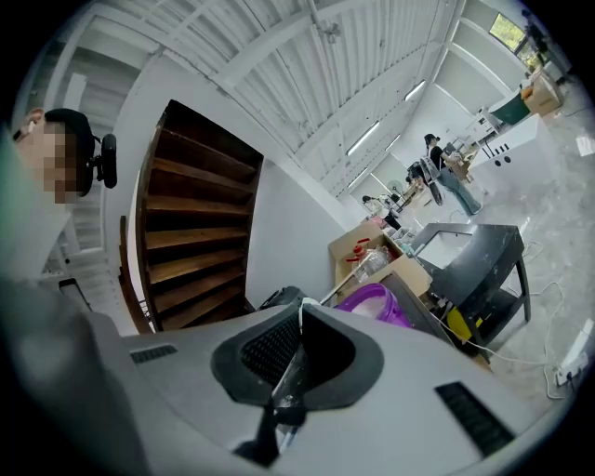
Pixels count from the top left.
[request] Out of point (273, 257) and point (234, 212), which one is the farther away? Tell me briefly.
[reply] I think point (273, 257).
[request] Find the real distance, not the image one, between point (200, 264) and point (367, 311). Use centimeters. Tell me briefly.
[reply] I'd say 147 cm.
[request] Say the depth of point (321, 131). Use centimeters. Tell me briefly.
[reply] That's 203 cm.
[request] What is the range offset of point (332, 174) behind point (200, 264) in centimeters? Tell me briefly.
[reply] 277 cm more distance.
[request] Point (378, 113) is less than 200 cm from camera, true? Return a boolean.
[reply] false
[request] Is point (367, 311) at less than 50 cm from the camera? Return a boolean.
[reply] true
